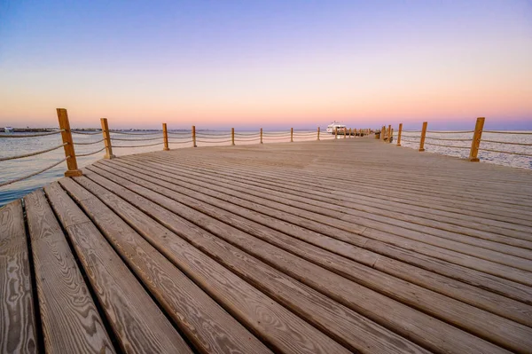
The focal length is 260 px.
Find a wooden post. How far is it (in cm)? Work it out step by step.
Position in the image: (67, 144)
Edges: (61, 108), (74, 176)
Span in pixels = sqrt((74 - 61)^2 + (176 - 108)^2) = 69 px
True span: about 105.0 cm
Distance from the camera = focal length * true span / span in pixels = 260 * 105.0 / 69 = 395.7 cm
